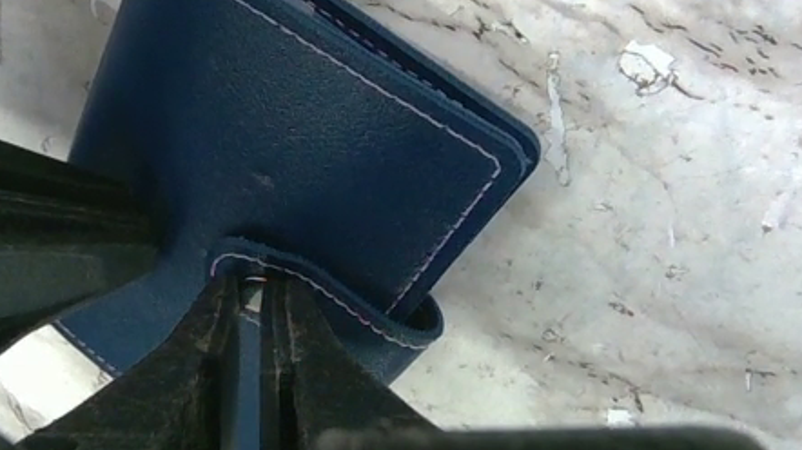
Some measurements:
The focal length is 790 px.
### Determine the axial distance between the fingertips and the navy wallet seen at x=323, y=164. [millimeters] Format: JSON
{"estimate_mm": 10}

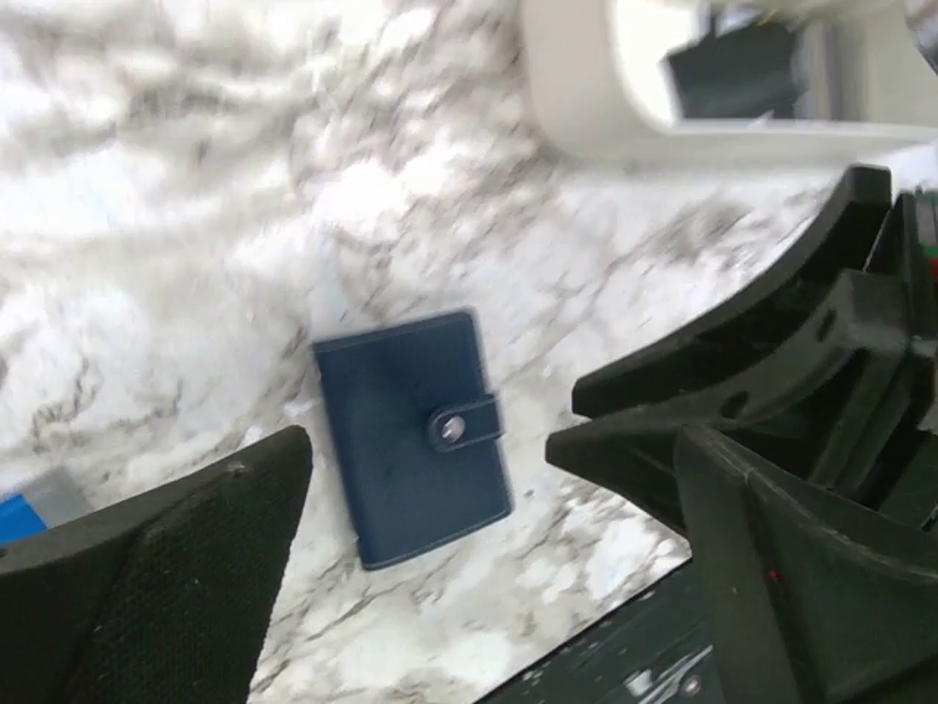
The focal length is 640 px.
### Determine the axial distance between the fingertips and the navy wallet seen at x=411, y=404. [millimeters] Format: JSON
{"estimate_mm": 84}

